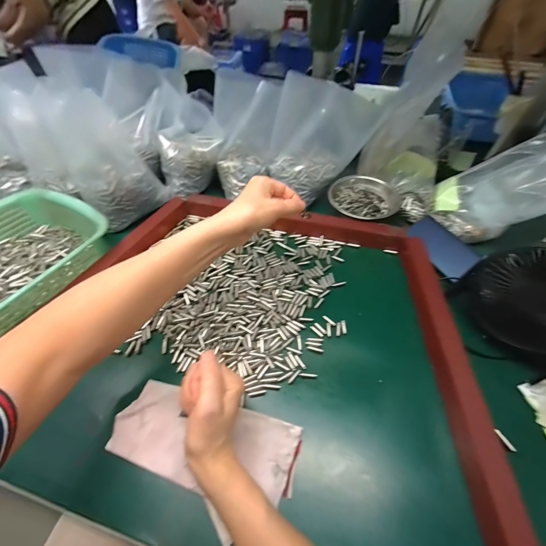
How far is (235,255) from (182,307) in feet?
0.42

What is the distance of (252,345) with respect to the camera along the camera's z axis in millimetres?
362

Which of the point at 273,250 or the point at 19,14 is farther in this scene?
the point at 19,14

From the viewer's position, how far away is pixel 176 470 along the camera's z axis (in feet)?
0.91

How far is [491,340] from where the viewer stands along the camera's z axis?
0.36 m

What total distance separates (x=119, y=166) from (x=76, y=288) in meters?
0.30

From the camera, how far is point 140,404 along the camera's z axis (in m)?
0.32

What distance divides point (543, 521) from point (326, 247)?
0.41 metres

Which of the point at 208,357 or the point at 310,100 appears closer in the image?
the point at 208,357

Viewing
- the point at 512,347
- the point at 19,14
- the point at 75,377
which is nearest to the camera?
the point at 75,377

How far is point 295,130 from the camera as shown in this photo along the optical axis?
0.47 meters

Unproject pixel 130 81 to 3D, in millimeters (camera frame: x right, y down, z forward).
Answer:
(-279, -373, 526)

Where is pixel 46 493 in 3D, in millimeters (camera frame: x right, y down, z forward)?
(-215, 209, 256)

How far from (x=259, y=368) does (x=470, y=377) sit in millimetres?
241

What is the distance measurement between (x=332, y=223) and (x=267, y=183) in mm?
187

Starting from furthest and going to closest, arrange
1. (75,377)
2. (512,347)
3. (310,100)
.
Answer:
(310,100) > (512,347) > (75,377)

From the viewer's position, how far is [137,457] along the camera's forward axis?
28.9 cm

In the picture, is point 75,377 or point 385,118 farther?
point 385,118

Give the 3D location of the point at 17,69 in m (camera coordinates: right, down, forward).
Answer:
(-0.432, -0.345, 0.457)

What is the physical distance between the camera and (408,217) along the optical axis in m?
0.51

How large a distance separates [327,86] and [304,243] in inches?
9.68

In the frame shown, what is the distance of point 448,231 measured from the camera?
477mm

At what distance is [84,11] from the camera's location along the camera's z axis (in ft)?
3.81
